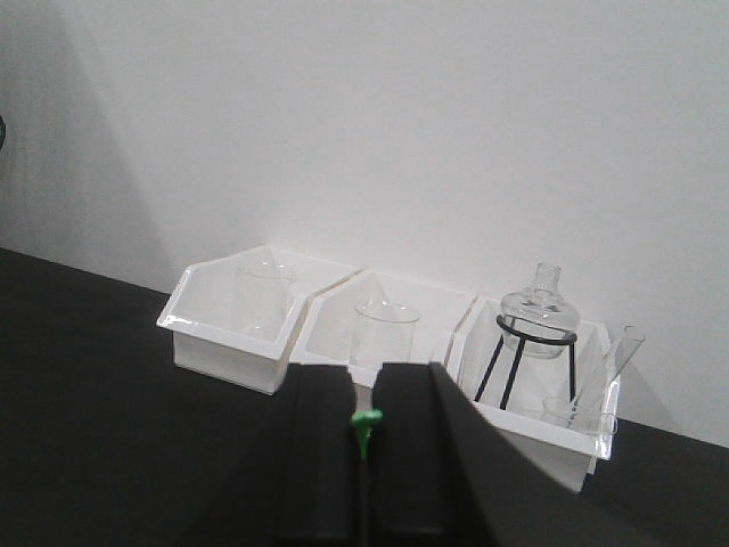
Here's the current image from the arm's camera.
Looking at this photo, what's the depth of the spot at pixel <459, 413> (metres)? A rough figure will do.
0.10 m
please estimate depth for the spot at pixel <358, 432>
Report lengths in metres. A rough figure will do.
0.11 m
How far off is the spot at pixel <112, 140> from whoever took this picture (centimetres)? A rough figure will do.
89 cm
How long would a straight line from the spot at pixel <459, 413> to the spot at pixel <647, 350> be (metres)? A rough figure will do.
0.68 m
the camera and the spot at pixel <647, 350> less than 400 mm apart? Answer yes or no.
No
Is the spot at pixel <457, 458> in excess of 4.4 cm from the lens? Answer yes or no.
Yes
